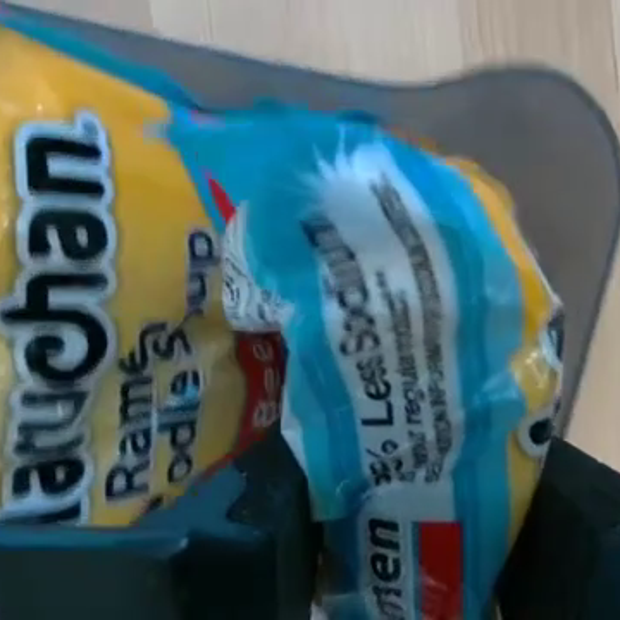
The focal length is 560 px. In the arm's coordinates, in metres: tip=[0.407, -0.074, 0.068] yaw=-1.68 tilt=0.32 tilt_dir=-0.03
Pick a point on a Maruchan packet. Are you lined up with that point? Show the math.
Maruchan packet: pixel (457, 353)
Spot straight below the gripper: (392, 413)
Gap right in the image: about 0.004 m
Gap up in the image: about 0.017 m
Image right, in the arm's axes = (cos(yaw), sin(yaw)) = (cos(-1.68), sin(-1.68)) = (-0.109, -0.994)
Image up, in the arm's axes = (-sin(yaw), cos(yaw)) = (0.994, -0.109)
Move = gap right * image right + gap up * image up = 0.004 * (-0.109, -0.994) + 0.017 * (0.994, -0.109) = (0.016, -0.006) m
Goal = tip + move = (0.407, -0.074) + (0.016, -0.006) = (0.423, -0.080) m
Length of the move = sqrt(0.016^2 + (-0.006)^2) = 0.017 m
Lined up (within 0.02 m)? 0.017 < 0.02, so yes
